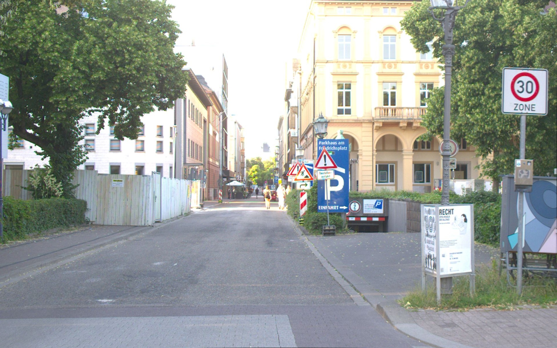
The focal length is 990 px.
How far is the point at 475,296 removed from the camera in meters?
12.8

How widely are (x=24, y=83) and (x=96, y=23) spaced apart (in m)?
5.63

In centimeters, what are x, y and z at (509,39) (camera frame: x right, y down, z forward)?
(1069, -597, 4561)

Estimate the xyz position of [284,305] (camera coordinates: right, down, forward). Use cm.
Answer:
(11, 189, 1396)

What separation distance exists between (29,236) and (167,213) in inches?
641

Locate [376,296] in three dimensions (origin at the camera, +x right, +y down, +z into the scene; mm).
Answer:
(1484, 1867, 14852)

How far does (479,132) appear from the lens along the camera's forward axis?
45.7 m

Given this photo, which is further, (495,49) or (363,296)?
(495,49)

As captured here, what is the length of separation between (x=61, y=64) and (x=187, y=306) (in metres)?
20.7

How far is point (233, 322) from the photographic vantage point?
11809mm

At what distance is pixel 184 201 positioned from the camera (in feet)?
170

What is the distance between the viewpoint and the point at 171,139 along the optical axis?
7861 centimetres

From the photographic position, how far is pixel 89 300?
572 inches

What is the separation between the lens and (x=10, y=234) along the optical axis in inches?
1023

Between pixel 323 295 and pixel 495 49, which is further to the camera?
pixel 495 49

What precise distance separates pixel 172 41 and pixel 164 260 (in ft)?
50.3

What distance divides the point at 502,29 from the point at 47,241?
25811 mm

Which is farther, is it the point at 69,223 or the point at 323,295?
the point at 69,223

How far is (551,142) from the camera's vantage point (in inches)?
1805

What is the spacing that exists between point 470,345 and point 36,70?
27.1 m

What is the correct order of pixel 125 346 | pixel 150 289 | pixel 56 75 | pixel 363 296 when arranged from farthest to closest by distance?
pixel 56 75, pixel 150 289, pixel 363 296, pixel 125 346

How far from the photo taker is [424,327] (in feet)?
37.1

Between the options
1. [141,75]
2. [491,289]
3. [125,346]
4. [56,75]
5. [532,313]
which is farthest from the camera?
[56,75]
